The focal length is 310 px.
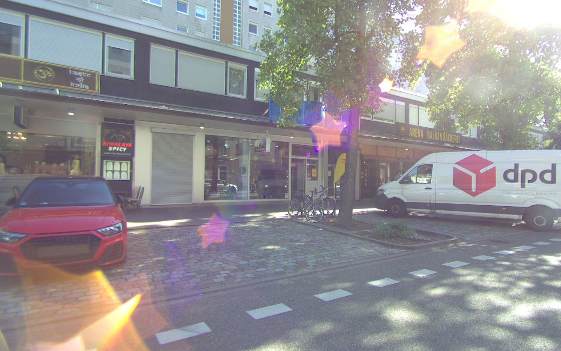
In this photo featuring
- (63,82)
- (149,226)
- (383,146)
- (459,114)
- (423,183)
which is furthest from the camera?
(383,146)

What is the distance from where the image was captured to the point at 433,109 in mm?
16845

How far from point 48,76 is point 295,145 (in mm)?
13076

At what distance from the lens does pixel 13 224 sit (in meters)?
4.37

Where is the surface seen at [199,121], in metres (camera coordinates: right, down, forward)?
(-3.30, -2.10, 12.80)

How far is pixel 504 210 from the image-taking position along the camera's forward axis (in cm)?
1038

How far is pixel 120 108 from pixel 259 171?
45.1 ft

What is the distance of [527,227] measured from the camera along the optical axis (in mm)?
9910

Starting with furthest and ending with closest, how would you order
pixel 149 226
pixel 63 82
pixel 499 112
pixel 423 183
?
pixel 499 112
pixel 423 183
pixel 63 82
pixel 149 226

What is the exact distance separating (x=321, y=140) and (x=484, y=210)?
29.2 feet

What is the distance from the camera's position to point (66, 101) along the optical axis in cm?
1009

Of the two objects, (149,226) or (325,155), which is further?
(325,155)

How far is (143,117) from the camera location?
41.2 ft

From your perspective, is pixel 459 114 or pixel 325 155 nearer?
pixel 459 114

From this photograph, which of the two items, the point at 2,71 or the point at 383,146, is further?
the point at 383,146

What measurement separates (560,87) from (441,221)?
11.8m

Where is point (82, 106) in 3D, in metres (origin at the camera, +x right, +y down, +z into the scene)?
(-7.24, -2.44, 11.58)

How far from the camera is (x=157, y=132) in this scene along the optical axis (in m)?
13.0

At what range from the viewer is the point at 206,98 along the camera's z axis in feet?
46.3

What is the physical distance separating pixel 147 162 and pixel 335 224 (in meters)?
8.12

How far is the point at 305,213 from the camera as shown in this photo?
1112 centimetres

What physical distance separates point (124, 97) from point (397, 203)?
451 inches

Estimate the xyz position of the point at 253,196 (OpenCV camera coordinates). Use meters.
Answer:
(-1.29, 0.98, 15.27)
